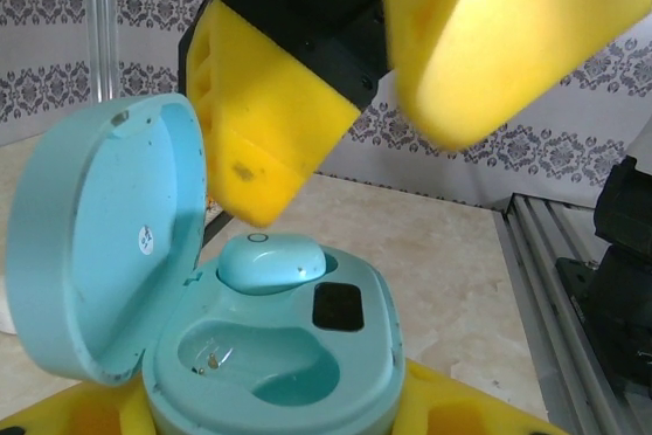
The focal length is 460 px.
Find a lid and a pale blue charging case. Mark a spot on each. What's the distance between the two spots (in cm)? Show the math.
Lid: at (108, 219), depth ≈ 7.0 cm
Pale blue charging case: at (274, 374), depth ≈ 7.3 cm
Difference in the image plane ≈ 3.5 cm
Depth difference = 7.3 − 7.0 = 0.3 cm
Distance = √(difference in the image plane² + depth difference²) = √(3.5² + 0.3²) = 3.5 cm
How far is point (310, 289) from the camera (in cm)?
8.7
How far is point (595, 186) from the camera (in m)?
0.67
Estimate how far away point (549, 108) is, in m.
0.65
